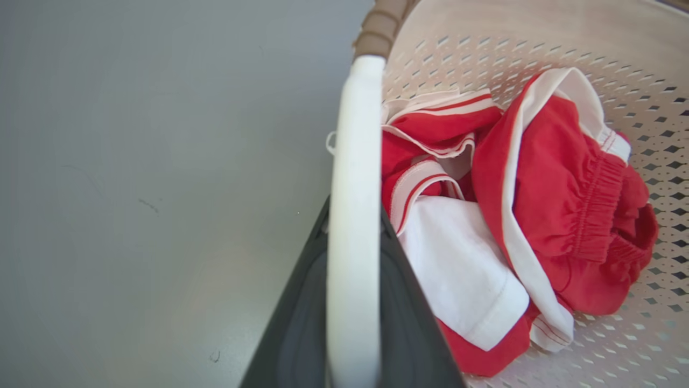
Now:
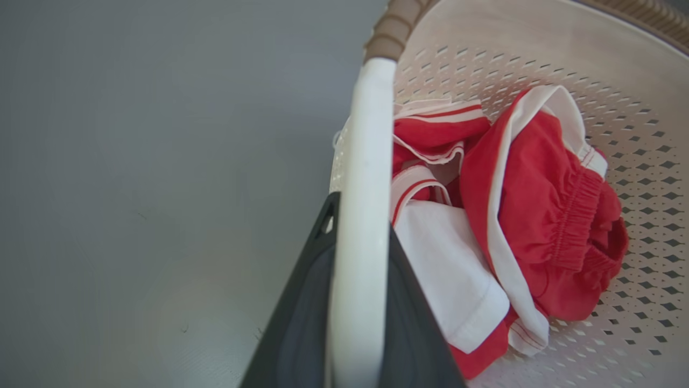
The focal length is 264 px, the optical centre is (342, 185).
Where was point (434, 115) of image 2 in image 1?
[441, 107]
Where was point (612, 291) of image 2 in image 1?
[643, 282]
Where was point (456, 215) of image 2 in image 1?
[469, 210]
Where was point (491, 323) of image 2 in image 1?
[510, 320]
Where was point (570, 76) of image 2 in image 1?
[584, 57]
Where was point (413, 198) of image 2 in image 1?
[423, 194]
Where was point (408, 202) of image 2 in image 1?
[417, 198]
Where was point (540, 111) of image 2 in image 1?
[553, 96]
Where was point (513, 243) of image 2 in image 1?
[531, 236]
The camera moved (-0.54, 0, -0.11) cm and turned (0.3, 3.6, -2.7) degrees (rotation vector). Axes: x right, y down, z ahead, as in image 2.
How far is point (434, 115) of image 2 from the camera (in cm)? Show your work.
Match in image 1: (441, 107)
Lens distortion: small
With the camera's turn undone = (441, 107) rotated by (-0.3, -3.6, 2.7) degrees = (426, 114)
Disparity in x = 426 - 434 = -8 px, too small to triangulate
Depth by eye ≈ 17.9 cm
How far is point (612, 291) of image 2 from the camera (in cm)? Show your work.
Match in image 1: (643, 282)
Lens distortion: too large to triangulate
Depth by eye ≈ 20.7 cm
